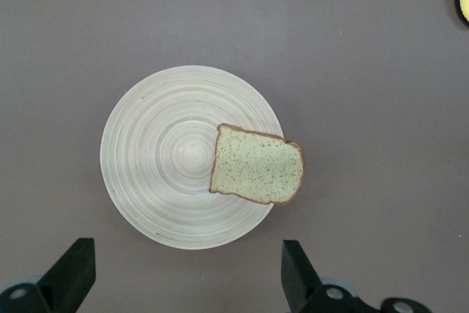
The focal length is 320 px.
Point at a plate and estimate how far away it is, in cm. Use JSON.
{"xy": [158, 172], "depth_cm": 54.0}
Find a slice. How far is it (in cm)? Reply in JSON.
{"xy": [257, 166], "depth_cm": 49.6}
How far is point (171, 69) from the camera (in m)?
0.49
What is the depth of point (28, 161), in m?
0.55
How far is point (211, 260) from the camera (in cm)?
56.5
